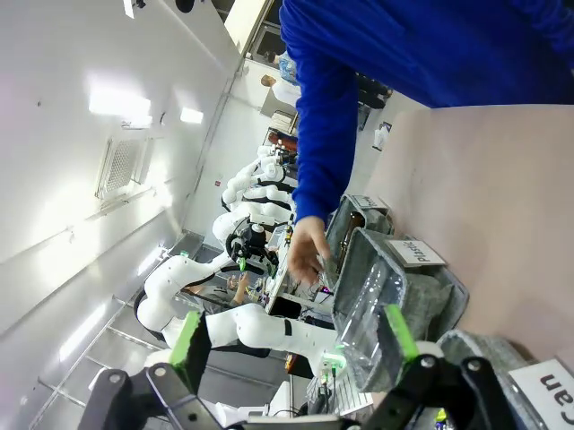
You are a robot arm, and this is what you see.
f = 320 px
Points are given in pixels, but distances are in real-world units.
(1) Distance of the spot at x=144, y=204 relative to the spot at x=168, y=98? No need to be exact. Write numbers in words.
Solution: one hundred thirty-two centimetres
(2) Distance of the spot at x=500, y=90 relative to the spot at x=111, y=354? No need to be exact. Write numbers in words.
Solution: three hundred eighty-six centimetres
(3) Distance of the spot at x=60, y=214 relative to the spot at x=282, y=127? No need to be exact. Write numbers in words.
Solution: four hundred two centimetres
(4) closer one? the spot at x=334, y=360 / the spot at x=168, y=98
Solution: the spot at x=334, y=360
